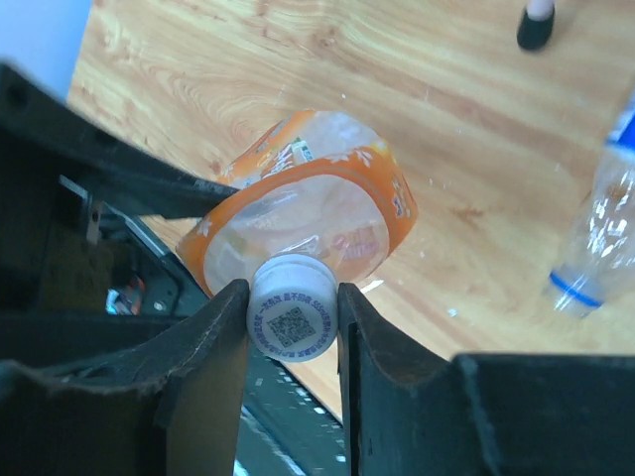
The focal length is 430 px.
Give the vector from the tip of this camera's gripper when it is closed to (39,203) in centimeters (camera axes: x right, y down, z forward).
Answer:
(-9.7, -3.0, 0.9)

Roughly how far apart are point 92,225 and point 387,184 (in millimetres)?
138

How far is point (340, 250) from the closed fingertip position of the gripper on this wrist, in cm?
2.9

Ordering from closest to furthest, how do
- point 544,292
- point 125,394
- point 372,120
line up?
point 125,394, point 544,292, point 372,120

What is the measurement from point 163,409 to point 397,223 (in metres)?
0.134

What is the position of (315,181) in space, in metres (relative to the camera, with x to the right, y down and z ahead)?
(-0.001, -0.022, 0.166)

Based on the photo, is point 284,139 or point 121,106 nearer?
point 284,139

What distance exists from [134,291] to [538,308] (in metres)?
0.432

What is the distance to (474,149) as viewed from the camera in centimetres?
29.8

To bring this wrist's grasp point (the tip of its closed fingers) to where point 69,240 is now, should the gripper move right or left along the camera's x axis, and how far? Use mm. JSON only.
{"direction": "left", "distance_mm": 95}

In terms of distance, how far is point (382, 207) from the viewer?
0.568ft

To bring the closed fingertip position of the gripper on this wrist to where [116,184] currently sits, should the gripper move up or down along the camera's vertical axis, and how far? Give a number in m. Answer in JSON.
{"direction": "up", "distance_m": 0.039}

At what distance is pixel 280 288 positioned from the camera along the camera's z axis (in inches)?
4.88

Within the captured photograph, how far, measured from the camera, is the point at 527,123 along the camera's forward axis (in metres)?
0.279

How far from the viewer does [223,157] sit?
43.7 cm

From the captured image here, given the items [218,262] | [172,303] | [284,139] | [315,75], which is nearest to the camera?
[218,262]

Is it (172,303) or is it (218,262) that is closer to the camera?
(218,262)

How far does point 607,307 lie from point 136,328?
10.29 inches

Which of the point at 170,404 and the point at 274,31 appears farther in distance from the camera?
the point at 274,31

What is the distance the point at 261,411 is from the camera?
413mm

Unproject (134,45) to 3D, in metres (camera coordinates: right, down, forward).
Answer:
(-0.229, -0.241, 0.523)

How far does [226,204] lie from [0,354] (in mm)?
92

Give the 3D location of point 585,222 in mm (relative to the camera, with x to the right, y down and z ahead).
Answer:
(146, -8, 232)

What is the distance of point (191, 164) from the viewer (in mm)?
465

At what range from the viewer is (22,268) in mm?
150

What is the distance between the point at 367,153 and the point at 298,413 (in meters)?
0.290

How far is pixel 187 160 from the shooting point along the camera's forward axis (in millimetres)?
470
